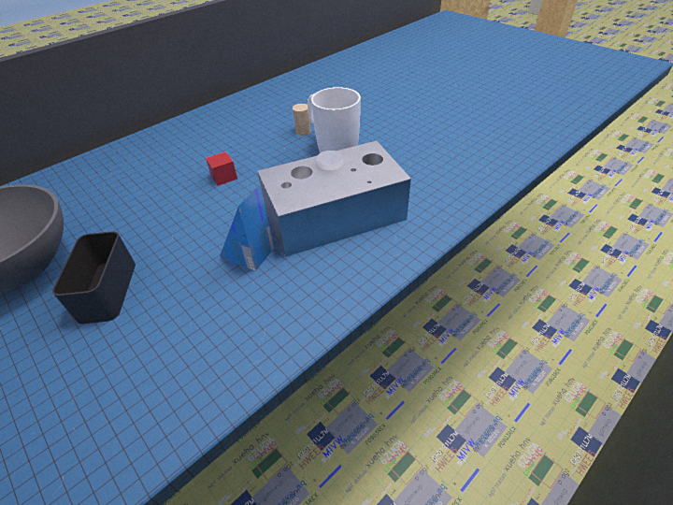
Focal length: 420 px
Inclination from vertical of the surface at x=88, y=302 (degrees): 0
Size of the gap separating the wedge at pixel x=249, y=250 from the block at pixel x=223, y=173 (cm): 14.0
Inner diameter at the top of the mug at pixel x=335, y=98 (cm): 7.7
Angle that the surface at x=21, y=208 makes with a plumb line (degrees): 27
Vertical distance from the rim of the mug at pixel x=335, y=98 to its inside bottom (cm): 9.8
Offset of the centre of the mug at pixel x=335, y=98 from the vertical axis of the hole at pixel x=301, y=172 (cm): 18.2
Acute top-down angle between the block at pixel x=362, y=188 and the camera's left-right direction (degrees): 22
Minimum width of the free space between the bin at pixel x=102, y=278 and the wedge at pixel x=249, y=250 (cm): 11.7
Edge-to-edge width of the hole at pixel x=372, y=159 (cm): 3.2
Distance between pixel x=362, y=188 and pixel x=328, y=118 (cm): 18.6
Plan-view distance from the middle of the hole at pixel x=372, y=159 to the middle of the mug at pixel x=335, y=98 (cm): 15.8
